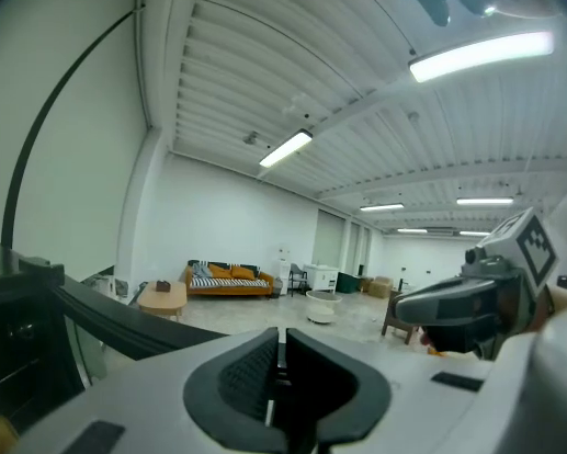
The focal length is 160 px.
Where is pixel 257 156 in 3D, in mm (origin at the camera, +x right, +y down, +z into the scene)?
(-540, -1484, 3357)

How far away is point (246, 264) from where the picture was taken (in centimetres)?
381.9

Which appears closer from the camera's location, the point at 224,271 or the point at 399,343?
the point at 399,343

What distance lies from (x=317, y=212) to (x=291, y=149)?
3.158 meters

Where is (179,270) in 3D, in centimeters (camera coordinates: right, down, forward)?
(-213.3, 84.6, 297.9)

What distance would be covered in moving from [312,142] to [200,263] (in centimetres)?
304.8

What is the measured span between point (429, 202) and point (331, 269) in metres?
3.390

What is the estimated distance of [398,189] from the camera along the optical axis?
3.523 m

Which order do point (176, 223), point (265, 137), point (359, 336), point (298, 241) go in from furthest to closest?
point (298, 241) > point (176, 223) > point (265, 137) > point (359, 336)

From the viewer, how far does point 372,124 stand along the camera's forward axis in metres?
1.944

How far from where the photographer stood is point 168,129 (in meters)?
2.210

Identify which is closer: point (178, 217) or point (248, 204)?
point (178, 217)

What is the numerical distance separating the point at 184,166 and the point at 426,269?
822.3cm

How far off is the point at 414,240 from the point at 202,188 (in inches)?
291.20

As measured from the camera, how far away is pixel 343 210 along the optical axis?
5.666 meters

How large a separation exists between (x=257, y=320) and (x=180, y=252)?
2072 millimetres

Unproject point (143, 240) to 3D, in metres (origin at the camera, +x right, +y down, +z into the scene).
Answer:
(-2.331, 0.171, 2.268)

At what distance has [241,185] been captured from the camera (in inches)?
152.08

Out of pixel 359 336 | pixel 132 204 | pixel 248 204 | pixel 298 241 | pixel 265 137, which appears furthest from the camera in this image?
pixel 298 241

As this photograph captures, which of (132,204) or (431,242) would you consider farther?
(431,242)

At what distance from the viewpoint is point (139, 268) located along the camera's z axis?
213.6cm

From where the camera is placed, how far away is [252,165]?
3.787 metres

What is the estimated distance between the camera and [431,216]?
438.5 cm
